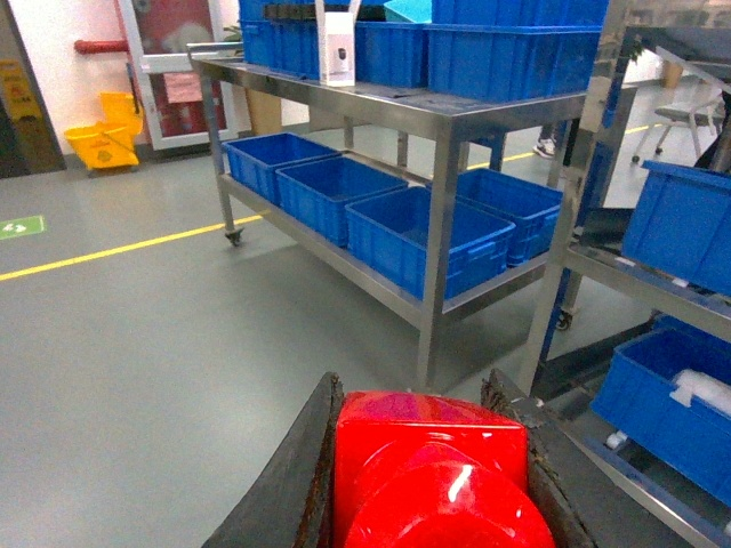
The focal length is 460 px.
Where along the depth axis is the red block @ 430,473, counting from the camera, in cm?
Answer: 7
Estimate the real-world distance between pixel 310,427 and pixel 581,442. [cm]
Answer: 109
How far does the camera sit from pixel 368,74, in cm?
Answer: 146
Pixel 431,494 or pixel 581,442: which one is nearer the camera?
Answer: pixel 431,494
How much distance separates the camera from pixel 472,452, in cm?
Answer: 8
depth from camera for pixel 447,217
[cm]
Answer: 104
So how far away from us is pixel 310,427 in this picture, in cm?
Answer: 8
